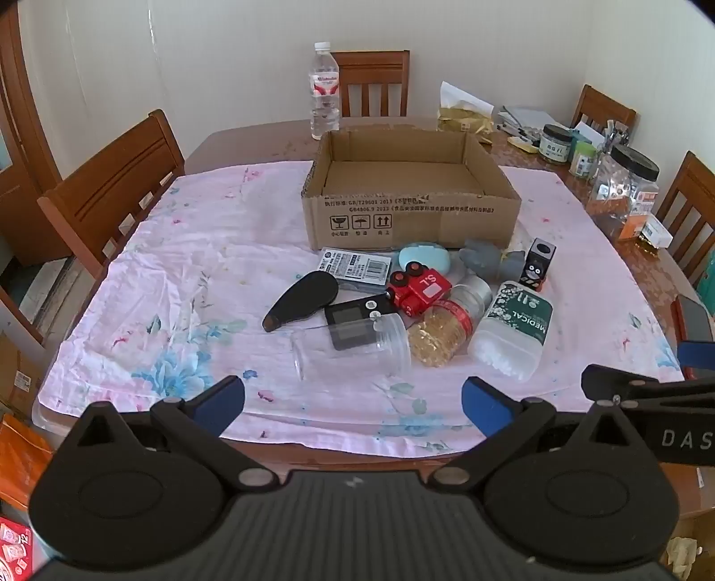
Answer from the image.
which one closer to camera, the red toy vehicle seen at (418, 291) or the spot at (154, 76)?
red toy vehicle seen at (418, 291)
From this vantage point, how far off is the black spoon-shaped case seen at (304, 300) in inches? No need to be exact. Digits only.
13
The open cardboard box seen at (411, 215) or the spot at (143, 80), farther from camera?
spot at (143, 80)
Which is nearer to us in this shot, the spot at (317, 423) or the black toy train seen at (539, 264)?
spot at (317, 423)
Could you check which is nearer to the camera, the spot at (325, 75) or the spot at (461, 410)?
spot at (461, 410)
Does the spot at (354, 377) or the spot at (257, 44) sit farther from the camera?
spot at (257, 44)
What's the length of the vector from the black toy train seen at (539, 264) to the black spoon-shaped case seen at (304, 300) in inches? No need to be exact. Digits only.
10
Not the pixel distance, the real one: how far is the spot at (354, 377) from the spot at (257, 44) in inches? No need to be exact. Digits only.
56
